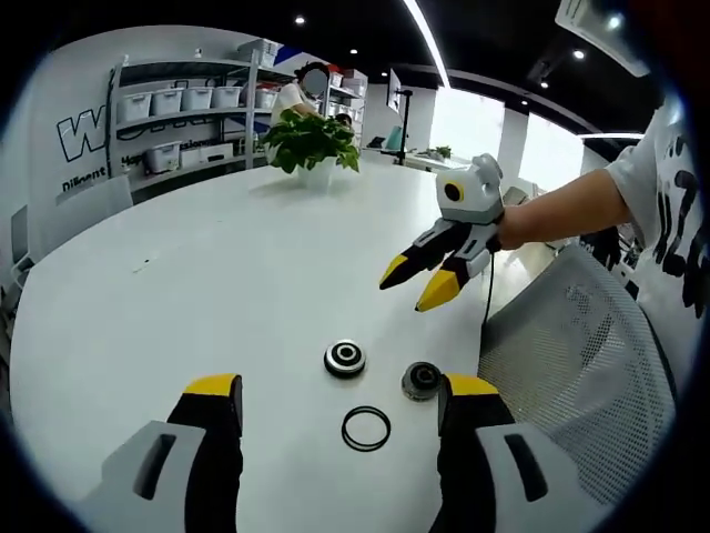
Looking through the camera, the spot at pixel x=210, y=147 is about 74.9in away.
Between the spot at pixel x=442, y=197 and the spot at pixel x=435, y=409, the one lying at greater depth is the spot at pixel x=442, y=197.
Along the depth axis, the spot at pixel x=173, y=169 lies beyond the spot at pixel x=249, y=368 by 54.3in.
